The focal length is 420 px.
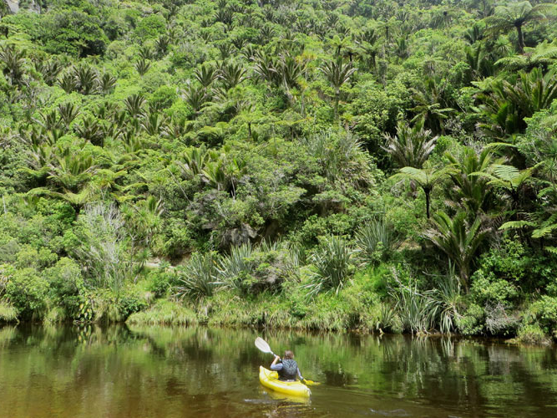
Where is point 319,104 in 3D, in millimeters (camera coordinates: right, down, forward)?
(2883, -7335, 29359)

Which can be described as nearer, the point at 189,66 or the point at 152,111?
the point at 152,111

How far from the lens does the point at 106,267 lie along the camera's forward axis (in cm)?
1965

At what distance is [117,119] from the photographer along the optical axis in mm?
36085

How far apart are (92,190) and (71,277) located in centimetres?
710

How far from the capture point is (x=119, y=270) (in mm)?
19914

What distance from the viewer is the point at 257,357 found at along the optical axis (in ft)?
38.1

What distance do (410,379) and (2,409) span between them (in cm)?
769

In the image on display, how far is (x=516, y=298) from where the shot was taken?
1352 cm

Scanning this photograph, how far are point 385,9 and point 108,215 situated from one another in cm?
6328

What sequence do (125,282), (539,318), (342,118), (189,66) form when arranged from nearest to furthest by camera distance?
(539,318) → (125,282) → (342,118) → (189,66)

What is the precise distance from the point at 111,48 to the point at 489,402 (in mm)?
62635

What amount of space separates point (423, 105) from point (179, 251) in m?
16.5

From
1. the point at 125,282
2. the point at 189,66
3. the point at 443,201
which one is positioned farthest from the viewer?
the point at 189,66

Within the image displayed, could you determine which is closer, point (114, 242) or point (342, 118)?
point (114, 242)

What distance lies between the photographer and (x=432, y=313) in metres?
14.4

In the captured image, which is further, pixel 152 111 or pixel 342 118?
pixel 152 111

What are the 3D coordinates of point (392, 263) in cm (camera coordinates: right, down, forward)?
(449, 215, 1637)

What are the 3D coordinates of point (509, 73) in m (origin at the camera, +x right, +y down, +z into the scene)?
(12.22, -7.13, 22.05)

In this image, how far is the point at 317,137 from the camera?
872 inches

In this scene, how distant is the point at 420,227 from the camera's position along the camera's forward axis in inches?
618

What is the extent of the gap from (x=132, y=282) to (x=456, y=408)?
17.4 metres

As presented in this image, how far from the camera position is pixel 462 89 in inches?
918
